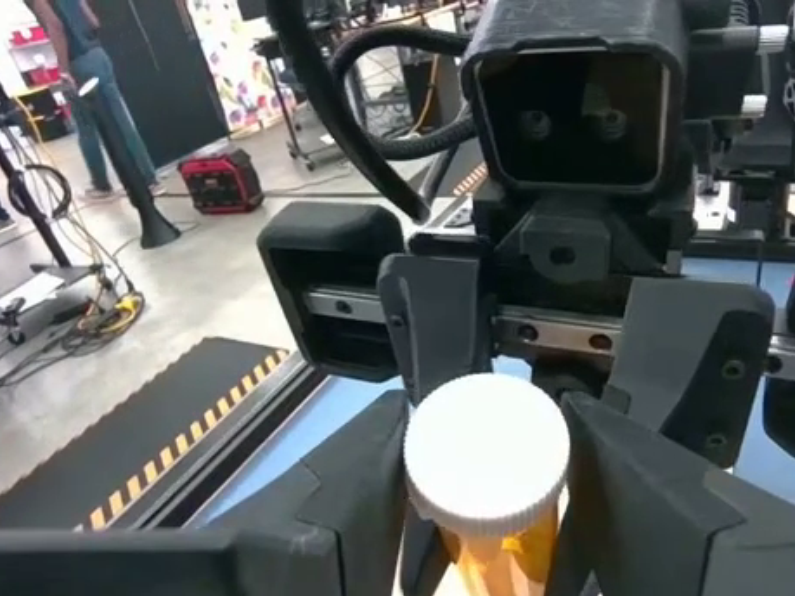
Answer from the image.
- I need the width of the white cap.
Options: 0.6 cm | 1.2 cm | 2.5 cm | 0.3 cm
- 2.5 cm
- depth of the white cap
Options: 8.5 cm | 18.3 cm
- 8.5 cm
